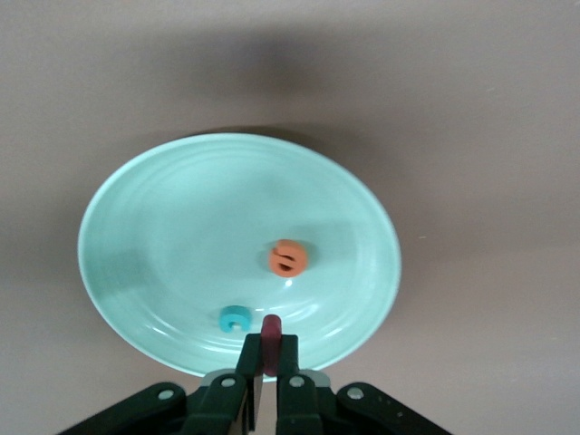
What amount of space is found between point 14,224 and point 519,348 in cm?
40.1

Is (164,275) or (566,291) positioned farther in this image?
(566,291)

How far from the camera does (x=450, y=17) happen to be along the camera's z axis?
0.565 feet

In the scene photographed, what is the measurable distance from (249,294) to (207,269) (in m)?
0.036

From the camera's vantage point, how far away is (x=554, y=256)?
0.254 meters

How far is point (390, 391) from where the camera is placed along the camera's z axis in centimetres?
32.9

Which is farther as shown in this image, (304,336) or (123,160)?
(304,336)

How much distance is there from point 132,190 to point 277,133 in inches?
3.46

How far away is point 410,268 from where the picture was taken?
0.253 meters

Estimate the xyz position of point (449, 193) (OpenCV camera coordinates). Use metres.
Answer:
(0.100, -0.018, 0.223)

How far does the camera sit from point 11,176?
8.06 inches

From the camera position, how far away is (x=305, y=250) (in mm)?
234

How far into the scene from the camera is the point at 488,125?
0.201m

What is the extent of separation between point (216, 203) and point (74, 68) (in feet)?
0.328

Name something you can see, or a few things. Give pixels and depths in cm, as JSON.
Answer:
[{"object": "green plate", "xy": [163, 227], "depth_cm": 22.2}]

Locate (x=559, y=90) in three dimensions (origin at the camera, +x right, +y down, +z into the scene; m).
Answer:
(0.148, -0.073, 0.193)

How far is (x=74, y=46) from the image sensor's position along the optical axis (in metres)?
0.172

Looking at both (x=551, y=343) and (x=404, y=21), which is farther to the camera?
(x=551, y=343)
